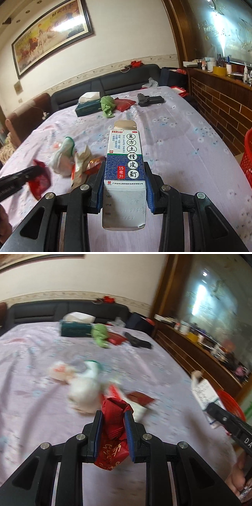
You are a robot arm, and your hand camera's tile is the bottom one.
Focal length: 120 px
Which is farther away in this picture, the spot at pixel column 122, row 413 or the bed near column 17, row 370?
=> the bed near column 17, row 370
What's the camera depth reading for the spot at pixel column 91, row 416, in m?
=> roughly 0.207 m
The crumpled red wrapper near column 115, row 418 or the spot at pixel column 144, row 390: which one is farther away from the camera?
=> the spot at pixel column 144, row 390
